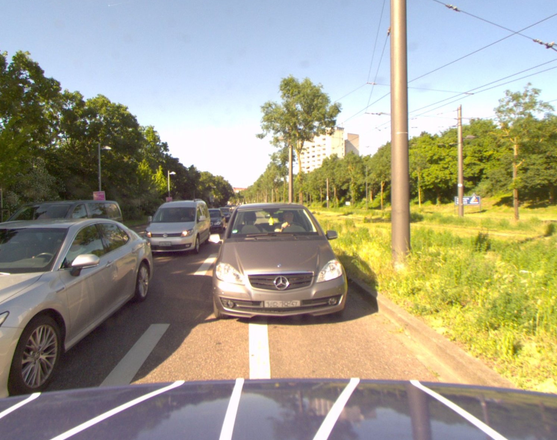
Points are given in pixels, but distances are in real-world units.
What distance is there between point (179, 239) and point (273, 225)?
5.65 metres

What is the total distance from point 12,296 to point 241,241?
12.1 ft

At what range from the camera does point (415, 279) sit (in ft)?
20.1

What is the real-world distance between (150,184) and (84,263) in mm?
37133

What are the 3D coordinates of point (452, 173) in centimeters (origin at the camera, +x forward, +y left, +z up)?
(5787, -2719, 746)

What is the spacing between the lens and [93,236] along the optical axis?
14.5ft

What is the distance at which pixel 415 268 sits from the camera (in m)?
6.10

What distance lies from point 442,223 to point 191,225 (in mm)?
16447

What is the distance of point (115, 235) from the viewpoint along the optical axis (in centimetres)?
508

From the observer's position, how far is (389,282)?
6381mm

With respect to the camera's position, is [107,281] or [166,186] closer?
[107,281]

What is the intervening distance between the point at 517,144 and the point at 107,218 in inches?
839

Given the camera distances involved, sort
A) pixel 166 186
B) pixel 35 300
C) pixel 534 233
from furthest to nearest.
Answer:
pixel 166 186
pixel 534 233
pixel 35 300

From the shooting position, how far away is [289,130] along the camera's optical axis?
20.9 m

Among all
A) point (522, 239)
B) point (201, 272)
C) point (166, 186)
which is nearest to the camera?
point (201, 272)

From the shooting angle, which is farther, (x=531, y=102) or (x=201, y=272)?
(x=531, y=102)

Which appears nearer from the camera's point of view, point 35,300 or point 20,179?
point 35,300

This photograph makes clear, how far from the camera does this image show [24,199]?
68.1 ft

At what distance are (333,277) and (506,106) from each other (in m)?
21.2

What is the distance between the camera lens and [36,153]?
2221 cm

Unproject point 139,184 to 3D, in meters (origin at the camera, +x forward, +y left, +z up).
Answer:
(38.12, 16.56, 4.12)

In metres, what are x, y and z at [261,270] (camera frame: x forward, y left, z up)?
(4.36, 0.25, -0.64)

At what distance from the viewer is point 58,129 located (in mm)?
29105
